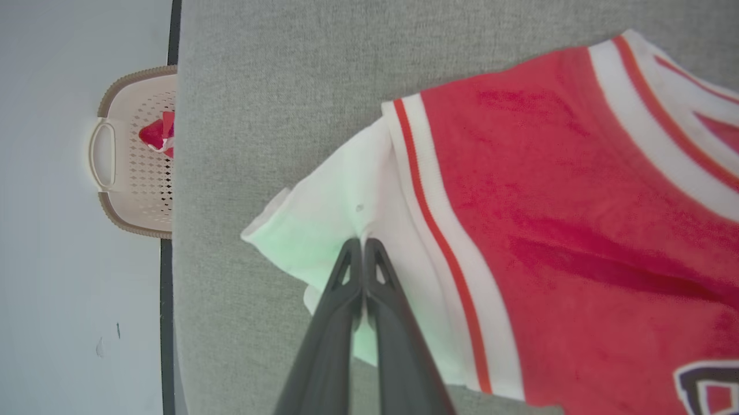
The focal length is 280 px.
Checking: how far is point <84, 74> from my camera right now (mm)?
399
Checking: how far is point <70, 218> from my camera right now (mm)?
420
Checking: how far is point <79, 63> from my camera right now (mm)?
391
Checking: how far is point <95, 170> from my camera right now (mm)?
440
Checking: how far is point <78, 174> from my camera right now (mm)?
420
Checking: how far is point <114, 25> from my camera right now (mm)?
419
